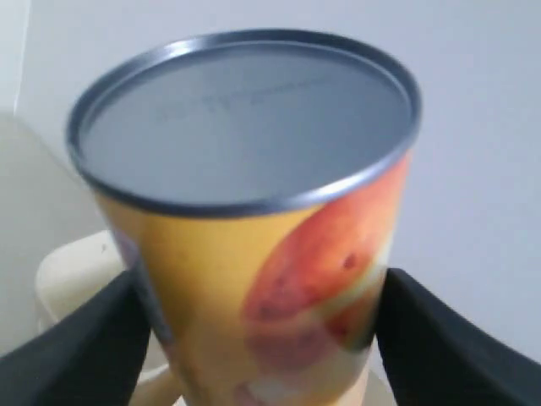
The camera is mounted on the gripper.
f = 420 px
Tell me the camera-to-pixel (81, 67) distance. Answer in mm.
715 mm.
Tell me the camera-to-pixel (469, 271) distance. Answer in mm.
411 mm.
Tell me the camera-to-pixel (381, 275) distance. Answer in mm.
109 mm.
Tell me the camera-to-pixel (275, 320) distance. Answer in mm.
84 mm.
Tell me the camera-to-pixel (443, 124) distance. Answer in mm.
397 mm.
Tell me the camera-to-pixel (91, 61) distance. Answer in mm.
691 mm.
